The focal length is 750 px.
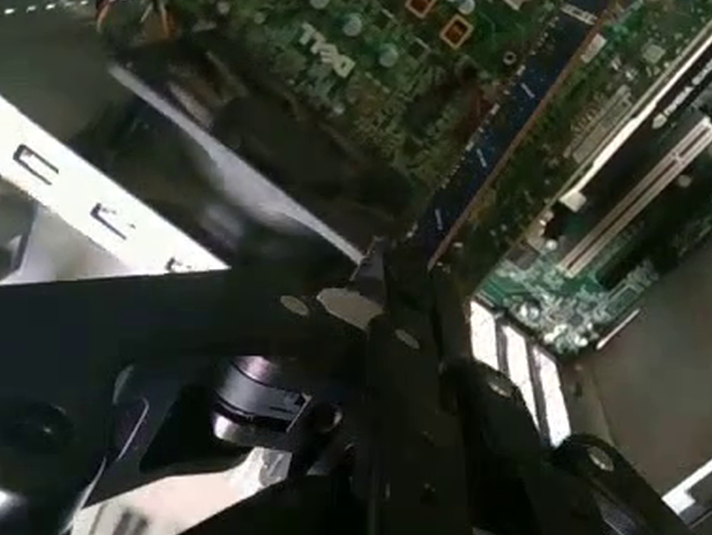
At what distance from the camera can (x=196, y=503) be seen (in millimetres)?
434

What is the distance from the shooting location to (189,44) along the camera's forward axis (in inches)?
9.71

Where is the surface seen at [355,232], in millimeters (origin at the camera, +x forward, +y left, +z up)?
(214, 0, 10)

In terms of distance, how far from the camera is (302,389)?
10.4 centimetres

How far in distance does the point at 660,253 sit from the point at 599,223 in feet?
0.120

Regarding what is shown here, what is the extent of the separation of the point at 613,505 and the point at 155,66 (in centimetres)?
16.7

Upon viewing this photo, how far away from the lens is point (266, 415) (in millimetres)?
105

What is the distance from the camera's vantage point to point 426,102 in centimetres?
32.6

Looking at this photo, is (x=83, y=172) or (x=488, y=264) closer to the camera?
(x=83, y=172)

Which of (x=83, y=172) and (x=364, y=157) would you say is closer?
(x=83, y=172)

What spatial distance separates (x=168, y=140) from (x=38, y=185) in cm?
3.5

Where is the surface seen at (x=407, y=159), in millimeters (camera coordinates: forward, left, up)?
(338, -23, 48)

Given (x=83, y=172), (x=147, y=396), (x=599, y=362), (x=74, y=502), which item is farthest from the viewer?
(x=599, y=362)

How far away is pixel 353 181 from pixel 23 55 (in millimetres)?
105

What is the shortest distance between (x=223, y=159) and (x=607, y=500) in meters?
0.133

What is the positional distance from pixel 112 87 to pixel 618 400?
23.5cm

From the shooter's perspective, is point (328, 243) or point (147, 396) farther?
point (328, 243)

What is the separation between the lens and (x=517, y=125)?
159 millimetres

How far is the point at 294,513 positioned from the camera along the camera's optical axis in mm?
79

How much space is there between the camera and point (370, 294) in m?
0.139

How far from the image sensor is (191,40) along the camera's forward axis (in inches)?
9.83

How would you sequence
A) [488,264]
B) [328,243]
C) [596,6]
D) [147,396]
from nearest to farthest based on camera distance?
[147,396] → [596,6] → [328,243] → [488,264]

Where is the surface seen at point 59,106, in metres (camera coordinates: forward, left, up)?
(0.205, 0.079, 0.043)
